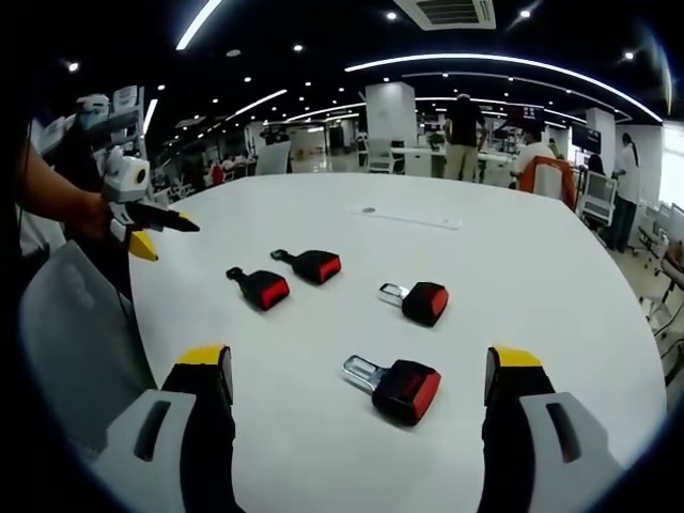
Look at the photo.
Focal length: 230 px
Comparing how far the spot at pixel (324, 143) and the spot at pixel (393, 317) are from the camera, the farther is the spot at pixel (324, 143).
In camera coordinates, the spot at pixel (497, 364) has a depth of 8 centimeters.
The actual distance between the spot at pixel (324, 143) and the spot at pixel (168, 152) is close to 465 centimeters.
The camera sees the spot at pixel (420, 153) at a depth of 292 centimeters.
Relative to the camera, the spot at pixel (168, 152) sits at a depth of 441 centimeters.
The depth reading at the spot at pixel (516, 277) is 30 centimeters.
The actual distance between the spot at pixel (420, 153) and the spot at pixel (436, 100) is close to 351 centimeters.
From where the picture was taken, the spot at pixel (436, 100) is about 479 centimeters away.
